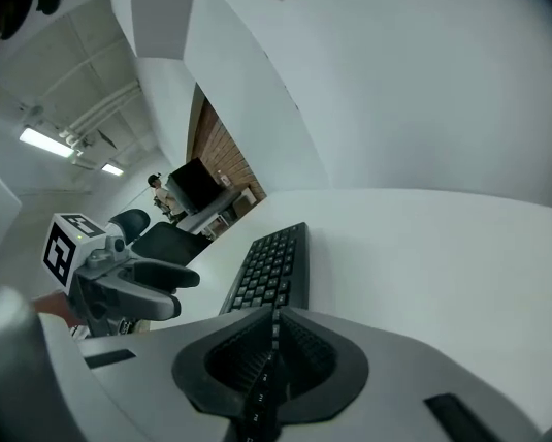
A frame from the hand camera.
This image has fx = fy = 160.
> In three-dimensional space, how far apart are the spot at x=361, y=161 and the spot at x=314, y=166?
0.135 m
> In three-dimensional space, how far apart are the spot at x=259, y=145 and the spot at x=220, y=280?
0.450 m
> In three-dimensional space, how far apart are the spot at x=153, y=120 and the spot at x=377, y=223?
3.551 m
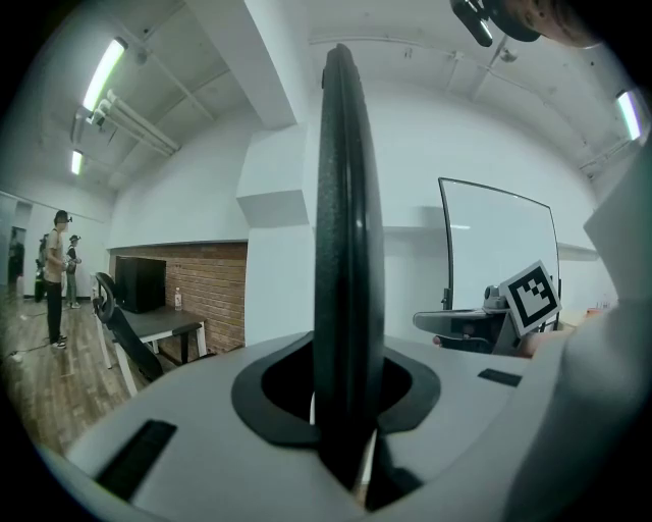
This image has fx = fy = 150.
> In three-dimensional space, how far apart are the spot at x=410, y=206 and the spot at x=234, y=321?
1.506 m
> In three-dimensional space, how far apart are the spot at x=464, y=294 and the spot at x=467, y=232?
0.305 m
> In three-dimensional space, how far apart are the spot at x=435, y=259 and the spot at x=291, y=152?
1.101 m
